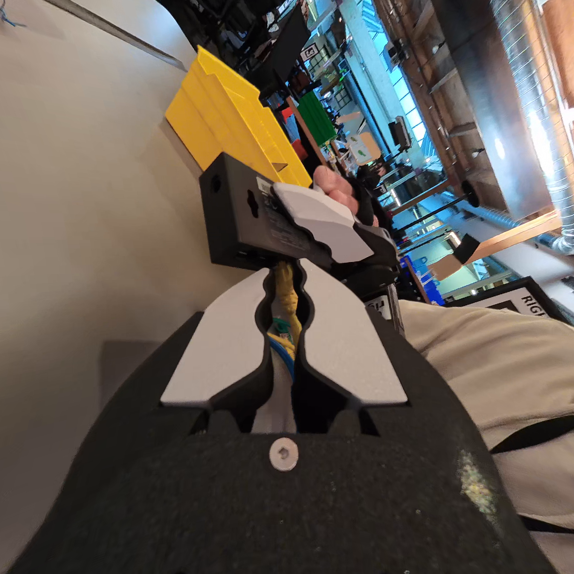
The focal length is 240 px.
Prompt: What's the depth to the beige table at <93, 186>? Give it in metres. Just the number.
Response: 0.219

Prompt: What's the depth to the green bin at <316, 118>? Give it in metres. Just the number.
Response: 1.531

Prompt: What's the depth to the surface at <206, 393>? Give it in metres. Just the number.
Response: 0.064

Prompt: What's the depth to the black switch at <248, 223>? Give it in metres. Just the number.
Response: 0.115

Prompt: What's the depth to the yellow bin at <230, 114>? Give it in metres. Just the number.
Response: 0.325

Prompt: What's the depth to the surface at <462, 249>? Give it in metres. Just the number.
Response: 2.259

